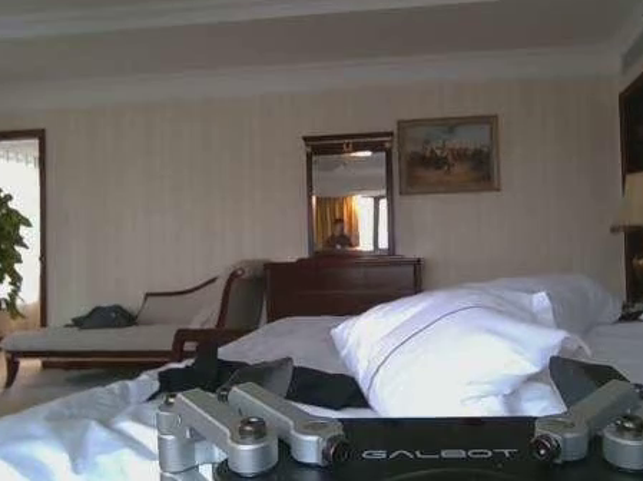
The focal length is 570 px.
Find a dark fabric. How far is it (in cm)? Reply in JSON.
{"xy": [113, 317], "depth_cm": 424.5}
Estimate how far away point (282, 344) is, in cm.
183.8
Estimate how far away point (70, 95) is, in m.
4.600
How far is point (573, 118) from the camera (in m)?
4.225
